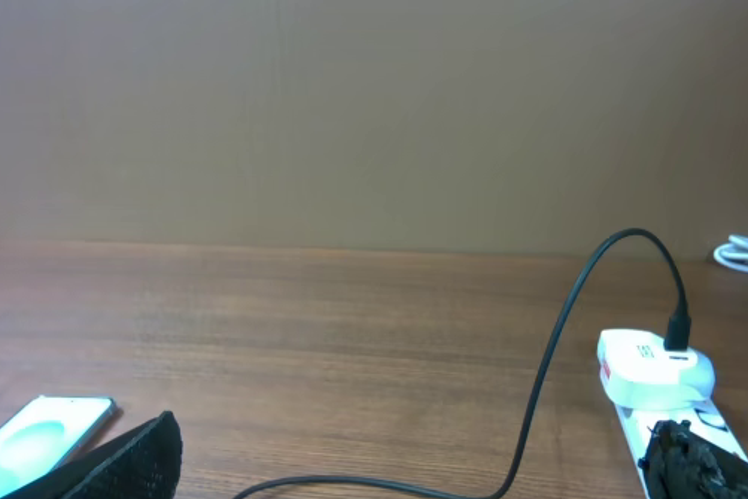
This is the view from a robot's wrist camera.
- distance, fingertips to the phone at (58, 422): 0.371 m
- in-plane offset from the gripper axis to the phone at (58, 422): 0.260 m left; 0.177 m down
